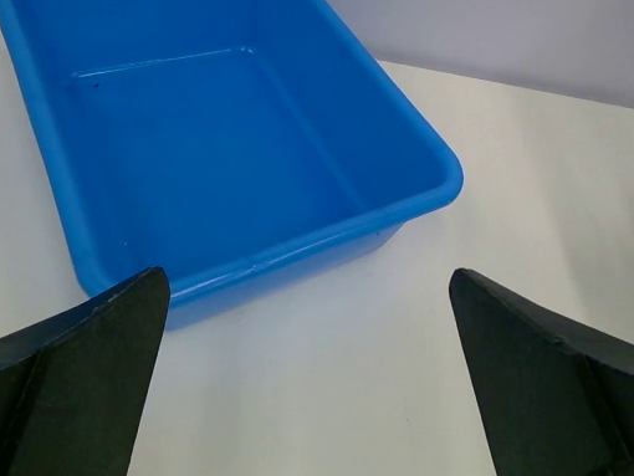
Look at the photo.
The camera is separated from the spot at pixel (22, 134) by 491 millimeters.
From the spot at pixel (22, 134) to the spot at pixel (428, 462) it is 497 millimeters.
As far as I can tell, the spot at pixel (515, 90) is 710 millimeters from the camera.
The spot at pixel (92, 71) sits 542 millimeters from the camera.
From the camera's viewpoint, the farther of the spot at pixel (259, 114) and the spot at pixel (428, 462) is the spot at pixel (259, 114).
As far as I can tell, the spot at pixel (425, 465) is 397 millimeters from the camera.
The camera is separated from the spot at pixel (362, 357) by 437 millimeters.
The segment joining the spot at pixel (425, 465) and the spot at pixel (362, 357) has a length of 100 millimeters.
